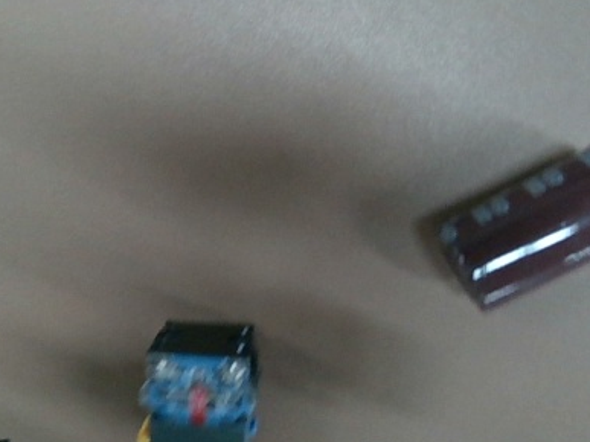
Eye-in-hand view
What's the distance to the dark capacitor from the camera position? 172mm.
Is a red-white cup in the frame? No.
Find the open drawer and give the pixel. Not in the image.
